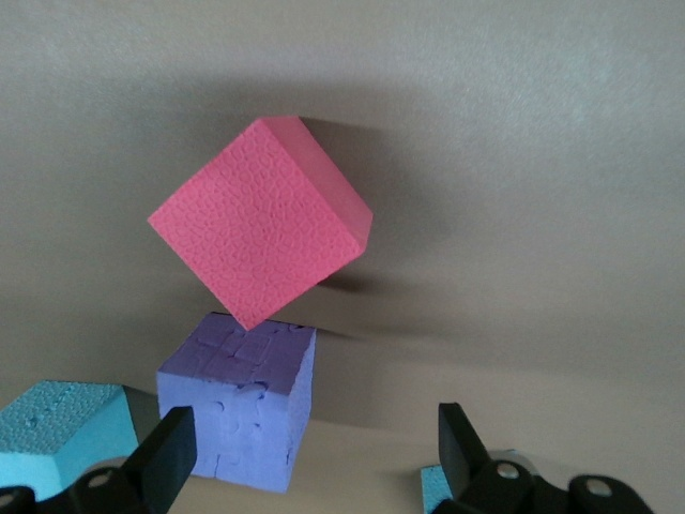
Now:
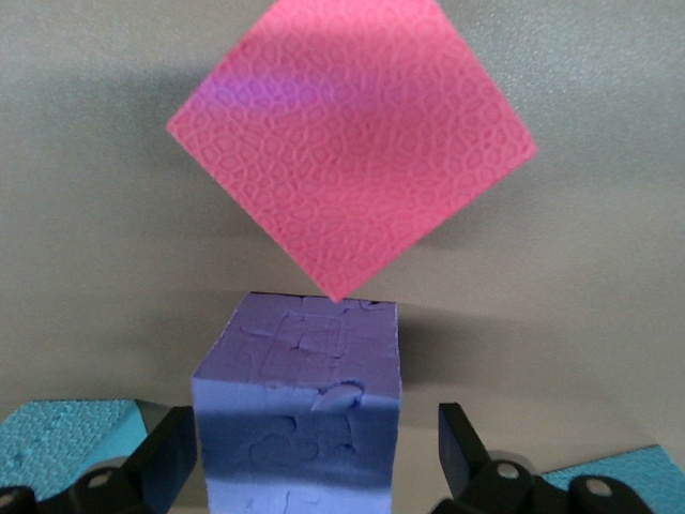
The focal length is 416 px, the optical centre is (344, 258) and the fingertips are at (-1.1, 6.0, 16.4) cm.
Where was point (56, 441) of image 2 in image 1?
[61, 411]
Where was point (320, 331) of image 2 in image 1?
[252, 345]
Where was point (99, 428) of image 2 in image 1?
[93, 404]
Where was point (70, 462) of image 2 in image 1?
[71, 426]
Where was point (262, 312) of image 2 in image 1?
[215, 328]
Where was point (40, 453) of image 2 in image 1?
[49, 418]
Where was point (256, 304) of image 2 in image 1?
[212, 322]
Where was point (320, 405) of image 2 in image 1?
[238, 396]
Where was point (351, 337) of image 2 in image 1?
[272, 352]
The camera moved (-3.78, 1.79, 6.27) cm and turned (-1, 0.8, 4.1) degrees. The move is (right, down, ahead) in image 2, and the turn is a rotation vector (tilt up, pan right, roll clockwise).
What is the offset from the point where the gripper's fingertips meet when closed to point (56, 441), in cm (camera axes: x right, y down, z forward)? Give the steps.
In image 1: (61, 411)
Lens distortion: small
Without the rotation = (61, 411) rotated by (1, -0.8, -4.1) degrees = (66, 424)
Shift in y = 424 - 441 = -17 px
Pixels from centre = 424 - 258 = 166 px
Depth = (focal length * move down - pixels from centre * move ahead) / shift = (416 * 1.79 - 166 * 6.27) / (-17) = (744.64 - 1040.82) / (-17) = -296.18 / (-17) = 17.4 cm
Right of the camera: about -12.2 cm
Down from the camera: about 7.8 cm
Offset = (right, down, depth) - fingertips = (-12.2, 7.8, 17.4) - (-1.1, 6.0, 16.4) = (-11.1, 1.8, 1.0) cm
Between the fingers? no
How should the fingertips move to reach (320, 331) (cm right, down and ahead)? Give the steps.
In image 1: (252, 345)
Lens distortion: small
Without the rotation = (252, 345) rotated by (1, -0.8, -4.1) degrees = (252, 344)
Shift in x = 252 - 320 = -68 px
Pixels from centre = 252 - 344 = -92 px
Depth = (focal length * move right - pixels from centre * move ahead) / shift = (416 * (-3.78) - (-92) * 6.27) / (-68) = (-1572.48 - (-576.84)) / (-68) = -995.64 / (-68) = 14.6 cm
Right of the camera = (x - centre x) * depth / focal length = (320 - 344) * 14.6 / 416 = -0.8 cm
Down from the camera = (y - centre y) * depth / focal length = (331 - 258) * 14.6 / 416 = 2.6 cm
Offset = (right, down, depth) - fingertips = (-0.8, 2.6, 14.6) - (-1.1, 6.0, 16.4) = (0.3, -3.4, -1.8) cm
Between the fingers? no
